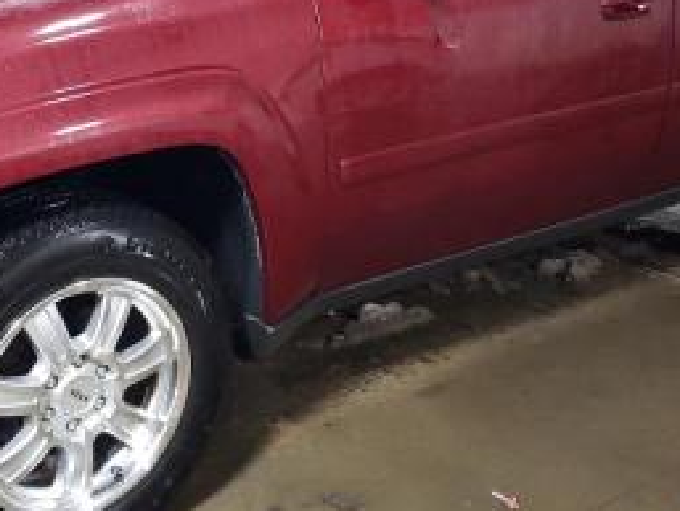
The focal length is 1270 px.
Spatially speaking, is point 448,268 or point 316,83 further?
point 448,268

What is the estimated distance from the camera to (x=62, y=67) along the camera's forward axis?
7.00 ft

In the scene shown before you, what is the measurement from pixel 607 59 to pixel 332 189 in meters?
0.86

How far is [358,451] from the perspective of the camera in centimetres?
302

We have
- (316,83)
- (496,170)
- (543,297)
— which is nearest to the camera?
(316,83)

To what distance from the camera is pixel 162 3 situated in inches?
89.5

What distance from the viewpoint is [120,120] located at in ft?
7.21

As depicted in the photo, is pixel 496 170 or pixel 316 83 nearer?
pixel 316 83

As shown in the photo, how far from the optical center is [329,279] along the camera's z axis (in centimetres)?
276

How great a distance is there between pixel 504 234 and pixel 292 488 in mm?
802

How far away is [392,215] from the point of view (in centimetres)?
279

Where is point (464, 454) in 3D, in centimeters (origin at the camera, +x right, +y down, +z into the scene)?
(28, 45, 305)

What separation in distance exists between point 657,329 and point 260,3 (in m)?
1.89

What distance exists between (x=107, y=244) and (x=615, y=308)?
2.06 meters

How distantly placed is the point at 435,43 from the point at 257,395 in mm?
1055

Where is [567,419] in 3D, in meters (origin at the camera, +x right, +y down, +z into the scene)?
(0.55, 0.40, 3.26)

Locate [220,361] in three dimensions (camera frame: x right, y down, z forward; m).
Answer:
(-0.24, 0.21, 2.59)

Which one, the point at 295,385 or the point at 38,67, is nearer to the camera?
the point at 38,67

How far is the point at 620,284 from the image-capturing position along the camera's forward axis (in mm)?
4097

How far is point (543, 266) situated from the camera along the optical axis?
4153 millimetres

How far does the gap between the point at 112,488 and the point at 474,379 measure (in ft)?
3.95

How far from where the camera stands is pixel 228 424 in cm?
308

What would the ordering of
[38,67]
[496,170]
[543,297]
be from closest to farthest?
[38,67], [496,170], [543,297]
